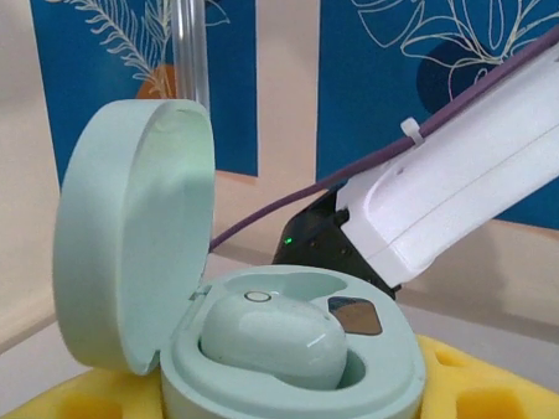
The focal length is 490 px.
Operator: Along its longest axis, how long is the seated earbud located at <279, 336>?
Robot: 0.021 meters.
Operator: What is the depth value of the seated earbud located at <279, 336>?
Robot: 0.066 meters.
